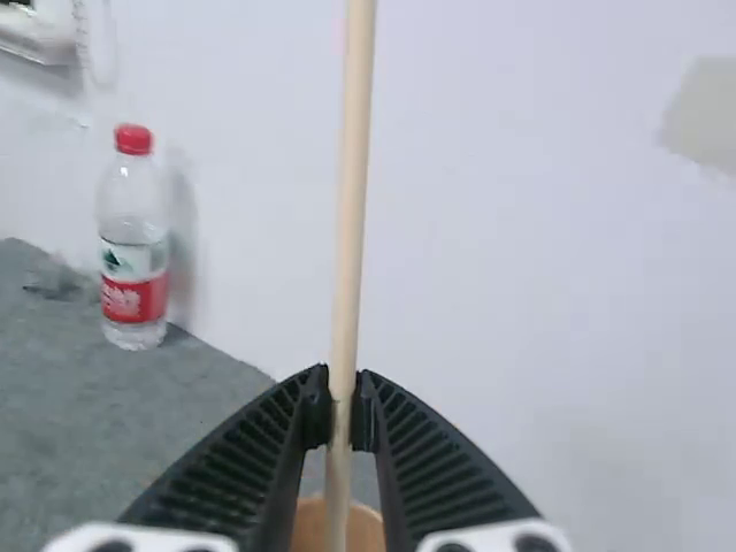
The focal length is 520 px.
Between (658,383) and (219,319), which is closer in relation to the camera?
(658,383)

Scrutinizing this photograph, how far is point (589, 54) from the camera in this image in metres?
0.378

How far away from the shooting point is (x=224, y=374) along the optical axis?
0.577 metres

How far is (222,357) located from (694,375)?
0.465m

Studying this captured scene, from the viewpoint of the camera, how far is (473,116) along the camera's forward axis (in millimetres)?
425

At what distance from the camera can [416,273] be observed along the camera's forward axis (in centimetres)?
49.1

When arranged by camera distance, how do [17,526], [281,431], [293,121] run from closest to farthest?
[281,431], [17,526], [293,121]

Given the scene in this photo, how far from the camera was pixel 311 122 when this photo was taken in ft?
1.595

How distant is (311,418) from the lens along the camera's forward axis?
0.386 feet

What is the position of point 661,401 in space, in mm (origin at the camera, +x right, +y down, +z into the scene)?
(247, 108, 432)

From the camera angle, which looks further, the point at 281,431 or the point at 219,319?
the point at 219,319

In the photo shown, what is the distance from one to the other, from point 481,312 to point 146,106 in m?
0.410

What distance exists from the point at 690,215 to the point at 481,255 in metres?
0.157

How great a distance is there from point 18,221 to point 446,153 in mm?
608

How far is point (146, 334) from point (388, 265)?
286 mm

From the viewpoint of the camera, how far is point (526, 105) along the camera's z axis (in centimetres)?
40.6

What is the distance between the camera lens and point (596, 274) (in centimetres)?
42.4

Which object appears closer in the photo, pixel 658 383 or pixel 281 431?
pixel 281 431

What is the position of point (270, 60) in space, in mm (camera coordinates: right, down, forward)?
(-84, -194, 483)

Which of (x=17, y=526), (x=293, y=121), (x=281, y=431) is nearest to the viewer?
(x=281, y=431)

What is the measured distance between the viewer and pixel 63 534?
391mm

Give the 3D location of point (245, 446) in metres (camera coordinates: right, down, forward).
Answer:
(-0.022, 0.032, 0.097)

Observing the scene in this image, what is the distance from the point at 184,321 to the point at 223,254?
11.9 centimetres
